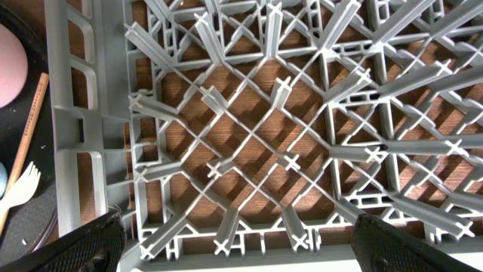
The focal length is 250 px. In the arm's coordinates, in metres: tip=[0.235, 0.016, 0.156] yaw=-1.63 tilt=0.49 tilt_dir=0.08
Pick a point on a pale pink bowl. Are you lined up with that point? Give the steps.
Pale pink bowl: at (13, 64)
Spot straight below the gripper: (250, 181)
Error right in the image ≈ -0.252 m
Error up in the image ≈ 0.118 m
Image right, in the arm's axes = (cos(yaw), sin(yaw)) = (cos(-1.63), sin(-1.63)) = (-0.059, -0.998)
Image up, in the arm's axes = (-sin(yaw), cos(yaw)) = (0.998, -0.059)
Move = error right × image right + error up × image up = -0.252 × (-0.059, -0.998) + 0.118 × (0.998, -0.059) = (0.133, 0.245) m
Target = tip + move = (0.235, 0.016) + (0.133, 0.245) = (0.368, 0.261) m
Distance to move = √(0.133² + 0.245²) = 0.279 m
Lined up (within 0.02 m)? 0.279 ≥ 0.02, so no
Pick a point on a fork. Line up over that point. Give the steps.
Fork: at (19, 195)
Spot straight below the gripper: (250, 181)
Error right in the image ≈ -0.259 m
Error up in the image ≈ -0.022 m
Image right, in the arm's axes = (cos(yaw), sin(yaw)) = (cos(-1.63), sin(-1.63)) = (-0.059, -0.998)
Image up, in the arm's axes = (-sin(yaw), cos(yaw)) = (0.998, -0.059)
Move = error right × image right + error up × image up = -0.259 × (-0.059, -0.998) + (-0.022) × (0.998, -0.059) = (-0.007, 0.260) m
Target = tip + move = (0.235, 0.016) + (-0.007, 0.260) = (0.228, 0.276) m
Distance to move = √((-0.007)² + 0.260²) = 0.260 m
Already lined up (within 0.02 m)? 0.260 ≥ 0.02, so no
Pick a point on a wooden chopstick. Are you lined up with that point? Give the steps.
Wooden chopstick: at (42, 84)
Spot straight below the gripper: (250, 181)
Error right in the image ≈ -0.236 m
Error up in the image ≈ 0.102 m
Image right, in the arm's axes = (cos(yaw), sin(yaw)) = (cos(-1.63), sin(-1.63)) = (-0.059, -0.998)
Image up, in the arm's axes = (-sin(yaw), cos(yaw)) = (0.998, -0.059)
Move = error right × image right + error up × image up = -0.236 × (-0.059, -0.998) + 0.102 × (0.998, -0.059) = (0.116, 0.230) m
Target = tip + move = (0.235, 0.016) + (0.116, 0.230) = (0.351, 0.246) m
Distance to move = √(0.116² + 0.230²) = 0.258 m
Lined up (within 0.02 m)? 0.258 ≥ 0.02, so no
